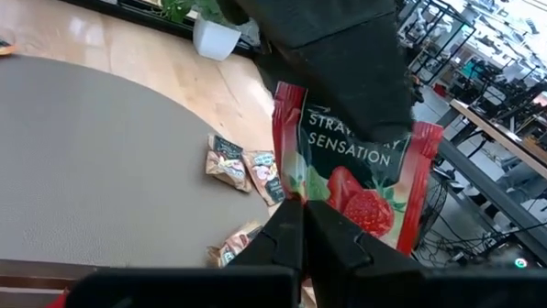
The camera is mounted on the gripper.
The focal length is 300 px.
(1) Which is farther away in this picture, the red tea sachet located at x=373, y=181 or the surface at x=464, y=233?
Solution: The surface at x=464, y=233.
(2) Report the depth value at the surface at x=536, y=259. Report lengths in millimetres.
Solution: 1714 millimeters.
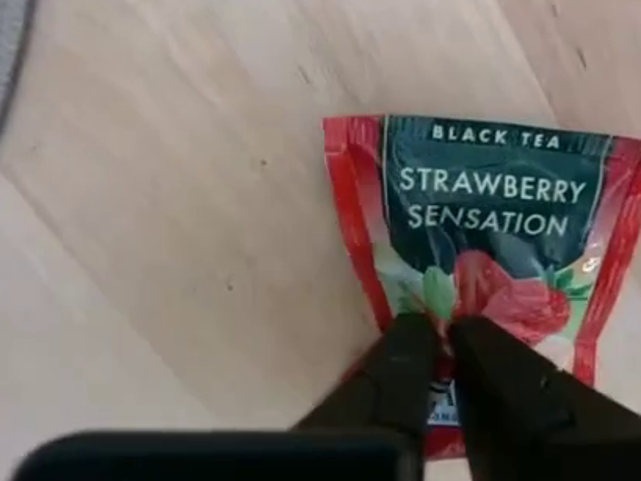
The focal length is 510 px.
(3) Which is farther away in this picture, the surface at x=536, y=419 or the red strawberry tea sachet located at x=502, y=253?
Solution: The red strawberry tea sachet located at x=502, y=253.
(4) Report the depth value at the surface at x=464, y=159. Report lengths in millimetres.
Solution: 95 millimeters.
